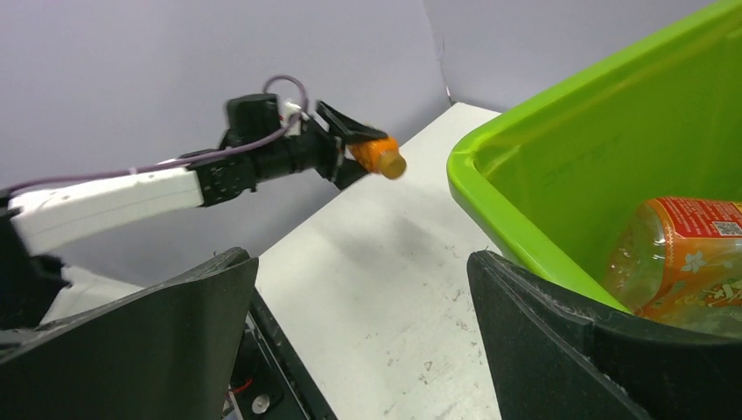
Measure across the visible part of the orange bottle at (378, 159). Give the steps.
Real size ≈ 5.2 cm
Endpoints: (374, 141), (381, 173)
Size in pixels = √((381 − 374)² + (173 − 141)²) = 33 px
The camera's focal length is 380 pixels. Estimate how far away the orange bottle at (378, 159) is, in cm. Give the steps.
Distance = focal length × real size / size in pixels = 380 × 5.2 / 33 = 59.9 cm
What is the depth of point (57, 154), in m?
0.619
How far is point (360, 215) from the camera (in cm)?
84.6
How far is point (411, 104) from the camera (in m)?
1.004
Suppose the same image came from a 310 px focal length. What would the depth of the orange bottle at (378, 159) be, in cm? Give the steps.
Distance = focal length × real size / size in pixels = 310 × 5.2 / 33 = 48.8 cm
